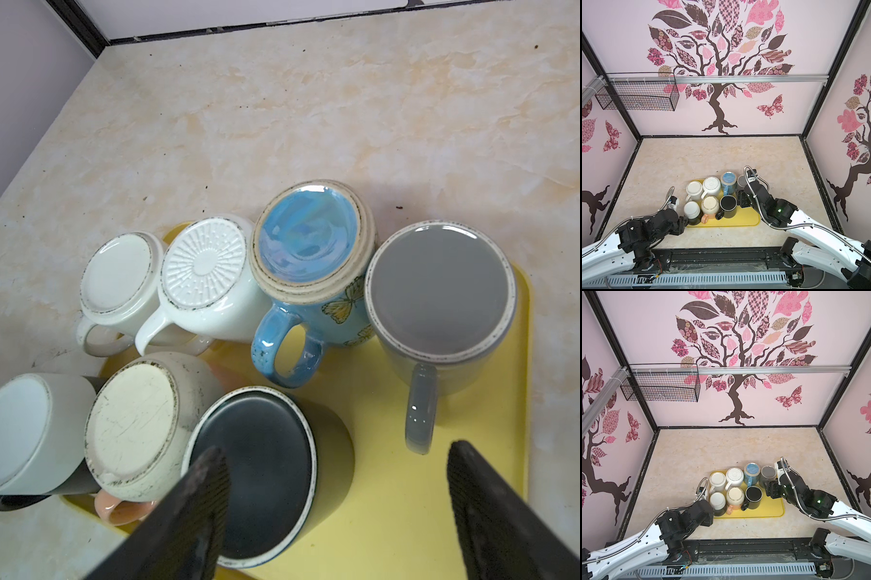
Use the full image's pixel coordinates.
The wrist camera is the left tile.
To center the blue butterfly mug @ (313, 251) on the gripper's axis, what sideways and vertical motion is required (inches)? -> left by 0.5 / up by 0.4
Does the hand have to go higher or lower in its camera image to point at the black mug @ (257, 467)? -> down
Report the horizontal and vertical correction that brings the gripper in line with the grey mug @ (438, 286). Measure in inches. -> right by 2.2 / up by 0.3
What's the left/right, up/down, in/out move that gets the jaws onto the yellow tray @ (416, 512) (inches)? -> right by 2.3 / down by 6.0 / forward by 2.7
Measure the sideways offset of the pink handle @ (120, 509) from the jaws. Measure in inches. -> left by 6.0
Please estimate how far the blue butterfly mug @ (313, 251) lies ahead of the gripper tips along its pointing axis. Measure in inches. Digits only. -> 4.7
